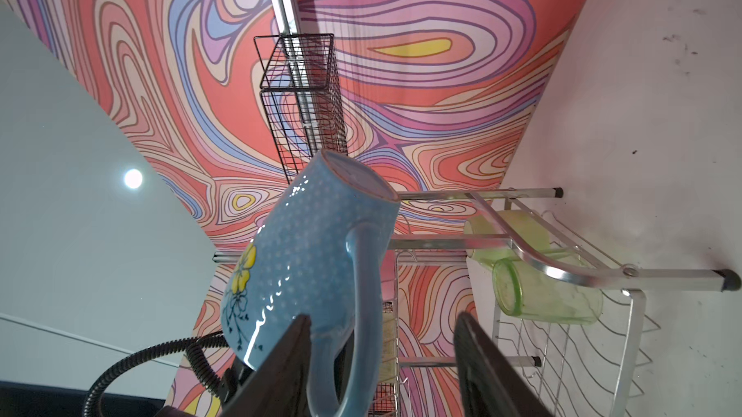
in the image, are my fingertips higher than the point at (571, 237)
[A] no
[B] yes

A

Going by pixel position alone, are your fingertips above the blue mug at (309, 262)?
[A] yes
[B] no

B

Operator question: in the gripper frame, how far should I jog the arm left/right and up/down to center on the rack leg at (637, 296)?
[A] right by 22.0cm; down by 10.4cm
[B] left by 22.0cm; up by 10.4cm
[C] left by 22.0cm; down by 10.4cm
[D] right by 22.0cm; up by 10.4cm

A

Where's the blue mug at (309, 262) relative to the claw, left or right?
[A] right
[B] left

B

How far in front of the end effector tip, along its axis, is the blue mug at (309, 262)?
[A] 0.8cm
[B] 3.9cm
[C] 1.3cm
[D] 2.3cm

B

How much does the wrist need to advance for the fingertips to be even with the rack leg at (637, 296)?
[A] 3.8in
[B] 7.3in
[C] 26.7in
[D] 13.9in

A

